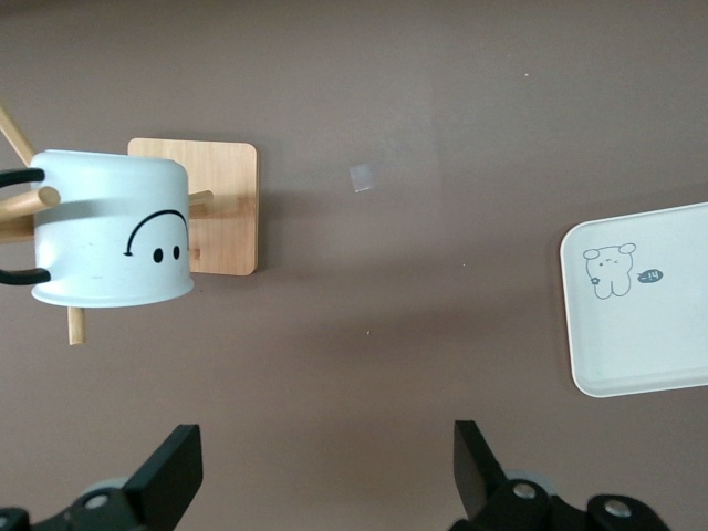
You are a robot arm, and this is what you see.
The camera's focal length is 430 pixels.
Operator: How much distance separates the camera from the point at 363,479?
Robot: 57.8 centimetres.
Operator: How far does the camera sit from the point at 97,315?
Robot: Roughly 57.0 centimetres from the viewpoint.
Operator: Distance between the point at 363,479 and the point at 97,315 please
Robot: Somewhere around 42.0 centimetres.
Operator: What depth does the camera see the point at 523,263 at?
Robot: The depth is 51.3 centimetres.
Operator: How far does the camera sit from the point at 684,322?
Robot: About 50.9 centimetres.
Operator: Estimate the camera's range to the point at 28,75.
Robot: It's roughly 52.3 centimetres from the lens.
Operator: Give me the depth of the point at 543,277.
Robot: I'd say 51.4 centimetres.
